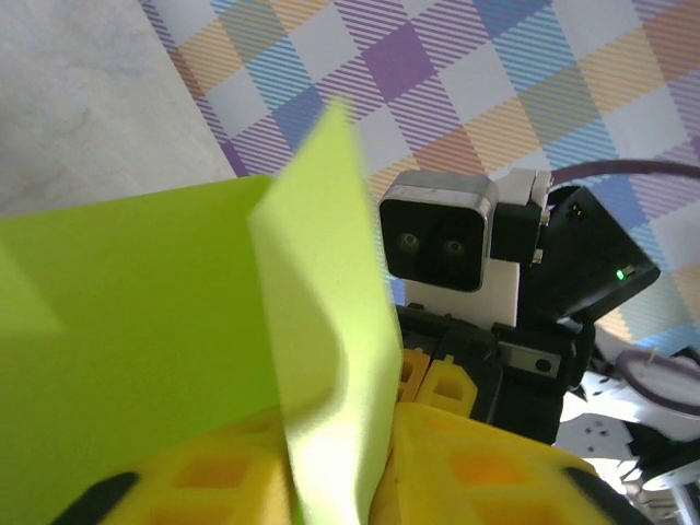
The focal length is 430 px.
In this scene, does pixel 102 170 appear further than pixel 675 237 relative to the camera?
No

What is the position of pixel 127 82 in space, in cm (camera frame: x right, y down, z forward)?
(-26.7, -22.4, 52.5)

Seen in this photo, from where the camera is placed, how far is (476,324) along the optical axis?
0.206m

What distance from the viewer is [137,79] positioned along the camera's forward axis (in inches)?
21.63

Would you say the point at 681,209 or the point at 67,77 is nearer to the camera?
the point at 67,77

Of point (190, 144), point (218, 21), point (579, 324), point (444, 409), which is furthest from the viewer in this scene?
point (218, 21)

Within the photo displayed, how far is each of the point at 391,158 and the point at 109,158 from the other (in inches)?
16.55

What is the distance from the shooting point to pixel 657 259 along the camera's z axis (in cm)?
66.7

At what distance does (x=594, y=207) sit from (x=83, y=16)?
23.17 inches

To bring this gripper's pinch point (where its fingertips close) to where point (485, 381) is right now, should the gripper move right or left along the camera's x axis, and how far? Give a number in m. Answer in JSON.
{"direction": "right", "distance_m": 0.052}

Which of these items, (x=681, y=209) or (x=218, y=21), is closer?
(x=681, y=209)

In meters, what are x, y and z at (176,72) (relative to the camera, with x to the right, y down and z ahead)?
(-0.257, -0.294, 0.655)

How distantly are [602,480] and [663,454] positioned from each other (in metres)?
0.428

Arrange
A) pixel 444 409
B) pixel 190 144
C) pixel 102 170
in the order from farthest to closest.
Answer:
pixel 190 144, pixel 102 170, pixel 444 409

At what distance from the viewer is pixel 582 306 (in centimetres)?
22.9

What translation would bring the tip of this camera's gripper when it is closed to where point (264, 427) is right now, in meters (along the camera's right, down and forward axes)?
(-0.016, -0.005, -0.014)

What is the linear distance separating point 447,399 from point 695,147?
0.696 meters

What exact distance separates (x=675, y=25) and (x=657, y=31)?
2.1cm

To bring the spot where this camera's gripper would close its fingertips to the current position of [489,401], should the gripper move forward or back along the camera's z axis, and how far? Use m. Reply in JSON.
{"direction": "forward", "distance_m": 0.061}

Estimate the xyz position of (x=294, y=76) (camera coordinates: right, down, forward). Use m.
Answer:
(-0.081, -0.311, 0.708)

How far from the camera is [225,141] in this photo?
0.758 meters

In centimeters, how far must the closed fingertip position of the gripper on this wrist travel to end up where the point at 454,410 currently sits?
7.3

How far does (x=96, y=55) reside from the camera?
0.496m

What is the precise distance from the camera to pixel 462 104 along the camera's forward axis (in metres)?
0.666

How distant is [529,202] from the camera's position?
0.158m

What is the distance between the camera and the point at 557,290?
229mm

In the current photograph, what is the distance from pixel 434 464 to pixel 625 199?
0.735m
